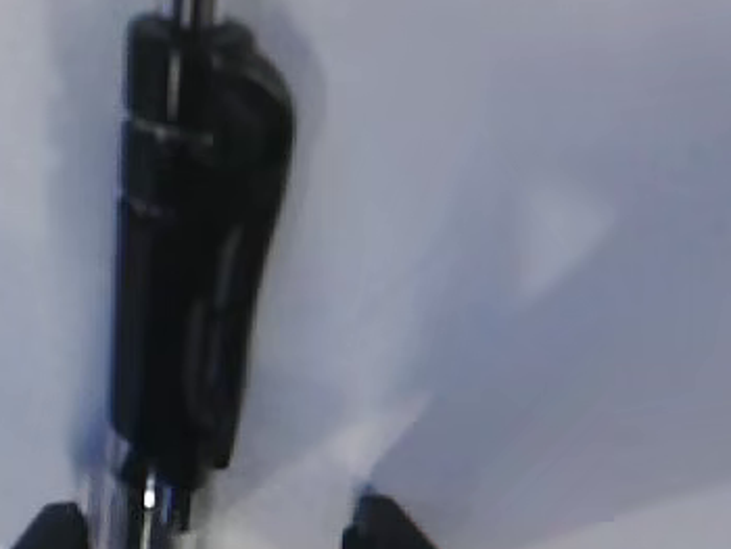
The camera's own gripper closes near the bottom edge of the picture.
If I want the jaws centered on the black click pen at (205, 140) vertically in the wrist view, how far up or down do I go? Answer: 50 mm up.
Tell me the distance between the camera and the black click pen at (205, 140). Answer: Approximately 92 mm.
